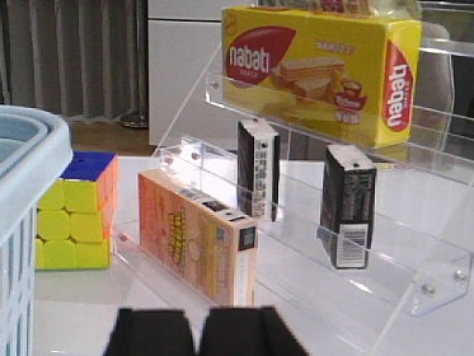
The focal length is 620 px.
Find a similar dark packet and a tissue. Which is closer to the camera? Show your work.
Similar dark packet: pixel (256, 167), depth ≈ 48.9 cm
Tissue: pixel (348, 204), depth ≈ 41.2 cm
Compare the depths: 41.2 < 48.9
Closer to the camera: tissue
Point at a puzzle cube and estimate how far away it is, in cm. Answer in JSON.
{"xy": [76, 214], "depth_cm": 56.3}
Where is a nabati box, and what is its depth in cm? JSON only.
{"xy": [323, 73], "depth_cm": 48.5}
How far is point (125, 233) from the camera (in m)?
0.624
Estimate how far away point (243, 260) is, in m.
0.481
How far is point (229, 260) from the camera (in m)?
0.480
